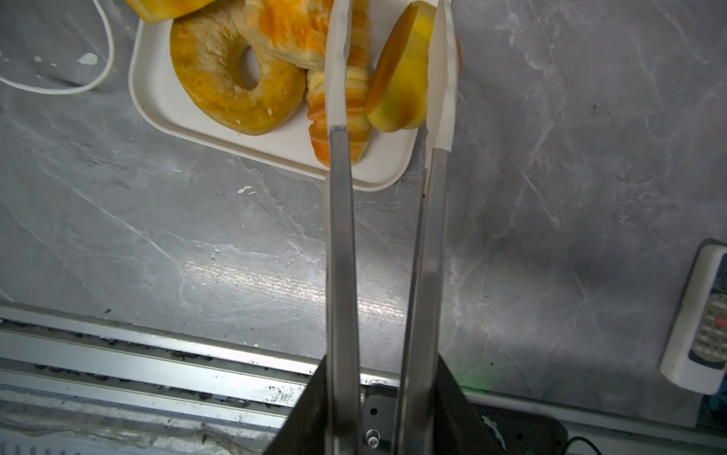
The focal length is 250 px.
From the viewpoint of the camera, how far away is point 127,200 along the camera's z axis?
207 millimetres

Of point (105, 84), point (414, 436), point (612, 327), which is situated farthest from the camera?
point (612, 327)

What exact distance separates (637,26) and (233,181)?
0.39 metres

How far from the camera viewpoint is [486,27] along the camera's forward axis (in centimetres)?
22.6

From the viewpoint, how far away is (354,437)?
63 mm

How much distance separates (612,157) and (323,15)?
278 mm

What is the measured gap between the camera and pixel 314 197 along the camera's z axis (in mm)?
221

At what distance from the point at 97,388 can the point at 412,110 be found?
328 millimetres

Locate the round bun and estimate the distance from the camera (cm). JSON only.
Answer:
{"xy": [401, 71], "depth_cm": 15.9}

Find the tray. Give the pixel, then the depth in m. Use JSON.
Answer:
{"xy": [188, 114], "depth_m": 0.205}

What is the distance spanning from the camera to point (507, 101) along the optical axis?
232 mm

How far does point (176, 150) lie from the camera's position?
209 millimetres

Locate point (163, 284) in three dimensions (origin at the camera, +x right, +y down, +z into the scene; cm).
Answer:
(-18.3, 5.1, 21.4)

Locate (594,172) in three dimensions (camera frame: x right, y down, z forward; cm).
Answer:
(20.4, -4.2, 24.4)

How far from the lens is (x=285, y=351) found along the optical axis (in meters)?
0.23

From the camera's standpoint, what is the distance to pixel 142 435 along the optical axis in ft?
0.70

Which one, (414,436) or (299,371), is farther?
(299,371)

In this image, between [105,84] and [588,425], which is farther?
[588,425]

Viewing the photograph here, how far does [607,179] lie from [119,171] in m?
0.43
